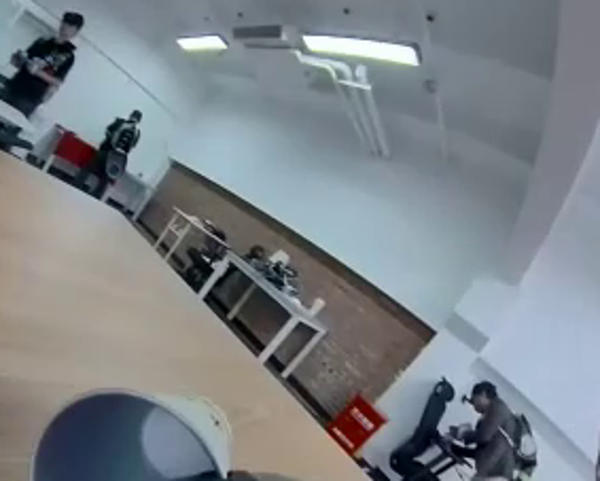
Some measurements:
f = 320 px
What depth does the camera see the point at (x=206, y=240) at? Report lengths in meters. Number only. 4.49
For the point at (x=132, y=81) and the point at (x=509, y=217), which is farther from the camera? point at (x=132, y=81)
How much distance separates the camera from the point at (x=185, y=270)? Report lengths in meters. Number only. 4.32
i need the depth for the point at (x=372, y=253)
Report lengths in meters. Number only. 3.67
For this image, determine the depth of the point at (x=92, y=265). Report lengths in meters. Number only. 0.41
